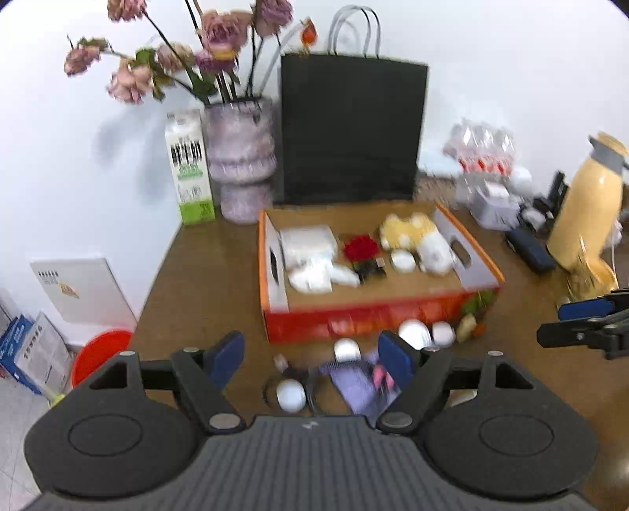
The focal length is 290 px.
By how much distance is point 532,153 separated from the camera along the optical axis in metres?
0.593

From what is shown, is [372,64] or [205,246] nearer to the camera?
[372,64]

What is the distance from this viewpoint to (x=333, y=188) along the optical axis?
54.0cm

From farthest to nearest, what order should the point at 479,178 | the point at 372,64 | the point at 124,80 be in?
1. the point at 479,178
2. the point at 372,64
3. the point at 124,80

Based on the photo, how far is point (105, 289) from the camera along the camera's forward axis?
810 mm

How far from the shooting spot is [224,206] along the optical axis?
568 millimetres

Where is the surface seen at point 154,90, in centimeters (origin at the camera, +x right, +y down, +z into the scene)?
(-24.0, -26.3, 34.2)

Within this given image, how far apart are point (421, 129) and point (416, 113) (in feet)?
0.104

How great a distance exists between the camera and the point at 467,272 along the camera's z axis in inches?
16.87

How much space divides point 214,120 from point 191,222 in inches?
8.95

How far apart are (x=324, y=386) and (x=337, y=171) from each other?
0.374 metres

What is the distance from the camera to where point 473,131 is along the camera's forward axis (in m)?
0.552

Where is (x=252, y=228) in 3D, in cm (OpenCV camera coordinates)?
(-11.5, -6.8, 56.0)

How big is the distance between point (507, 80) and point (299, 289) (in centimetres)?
67.2

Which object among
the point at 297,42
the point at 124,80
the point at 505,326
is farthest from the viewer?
the point at 297,42

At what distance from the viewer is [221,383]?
11.1 centimetres

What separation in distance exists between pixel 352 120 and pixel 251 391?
44.2 centimetres

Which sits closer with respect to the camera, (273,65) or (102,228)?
(273,65)

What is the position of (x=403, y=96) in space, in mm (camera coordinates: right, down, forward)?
(156, -287, 428)

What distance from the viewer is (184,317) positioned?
38.5 cm

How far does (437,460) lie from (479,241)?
60.0 cm

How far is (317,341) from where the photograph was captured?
357 millimetres

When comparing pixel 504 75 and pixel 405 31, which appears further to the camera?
pixel 504 75
